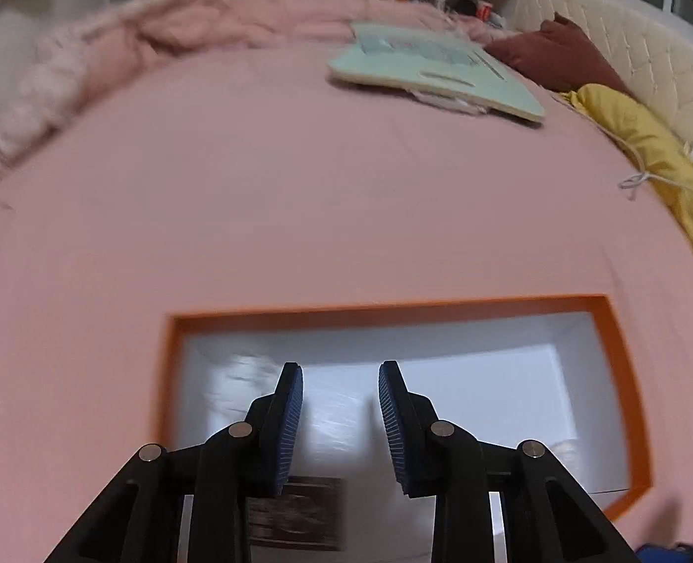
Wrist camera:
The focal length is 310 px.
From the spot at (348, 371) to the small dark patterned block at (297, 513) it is 9cm.
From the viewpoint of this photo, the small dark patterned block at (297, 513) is 12cm away.
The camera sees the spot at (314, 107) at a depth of 33cm.
